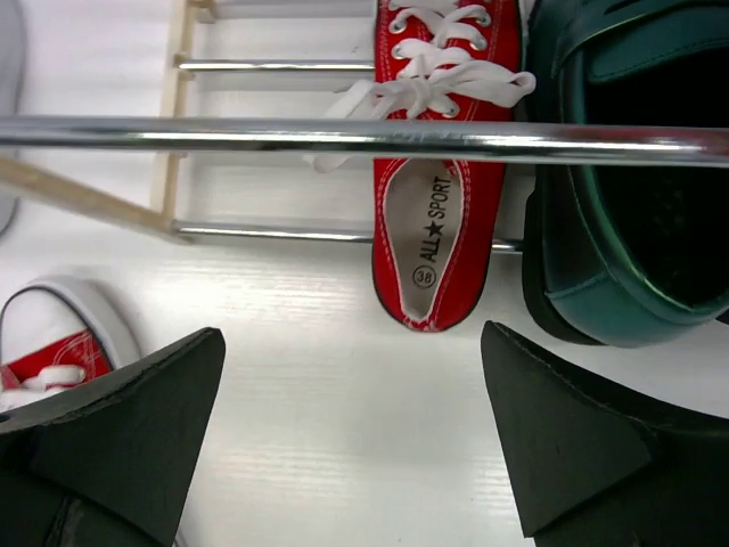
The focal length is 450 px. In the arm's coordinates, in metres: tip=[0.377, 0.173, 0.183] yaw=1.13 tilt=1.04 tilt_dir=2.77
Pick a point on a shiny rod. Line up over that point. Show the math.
Shiny rod: at (513, 143)
Where the gripper would land: (388, 343)
Offset right in the picture: about 0.048 m
Offset up in the picture: about 0.045 m
Picture right, in the arm's axes = (cos(yaw), sin(yaw)) = (cos(1.13), sin(1.13)) = (0.427, 0.904)
Picture up, in the arm's axes = (-sin(yaw), cos(yaw)) = (-0.904, 0.427)
Move = offset right * picture right + offset up * picture up = 0.048 * (0.427, 0.904) + 0.045 * (-0.904, 0.427) = (-0.020, 0.063) m
Goal = tip + move = (0.377, 0.173) + (-0.020, 0.063) = (0.357, 0.236) m
Distance to move = sqrt((-0.020)^2 + 0.063^2) = 0.066 m
Lined up before moving (within 0.02 m)? 0.066 >= 0.02, so no
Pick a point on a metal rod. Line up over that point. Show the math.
Metal rod: at (194, 230)
Where the gripper would land: (388, 343)
Offset right in the picture: about -0.129 m
Offset up in the picture: about 0.077 m
Picture right, in the arm's axes = (cos(yaw), sin(yaw)) = (cos(1.13), sin(1.13)) = (0.427, 0.904)
Picture up, in the arm's axes = (-sin(yaw), cos(yaw)) = (-0.904, 0.427)
Move = offset right * picture right + offset up * picture up = -0.129 * (0.427, 0.904) + 0.077 * (-0.904, 0.427) = (-0.125, -0.084) m
Goal = tip + move = (0.377, 0.173) + (-0.125, -0.084) = (0.252, 0.089) m
Distance to move = sqrt((-0.125)^2 + (-0.084)^2) = 0.151 m
Lined up before moving (within 0.02 m)? 0.151 >= 0.02, so no
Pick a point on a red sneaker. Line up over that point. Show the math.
Red sneaker: at (447, 54)
Where the gripper would land: (388, 343)
Offset right in the picture: about 0.039 m
Offset up in the picture: about 0.139 m
Picture right, in the arm's axes = (cos(yaw), sin(yaw)) = (cos(1.13), sin(1.13)) = (0.427, 0.904)
Picture up, in the arm's axes = (-sin(yaw), cos(yaw)) = (-0.904, 0.427)
Move = offset right * picture right + offset up * picture up = 0.039 * (0.427, 0.904) + 0.139 * (-0.904, 0.427) = (-0.109, 0.095) m
Goal = tip + move = (0.377, 0.173) + (-0.109, 0.095) = (0.268, 0.268) m
Distance to move = sqrt((-0.109)^2 + 0.095^2) = 0.145 m
Lined up before moving (within 0.02 m)? 0.145 >= 0.02, so no
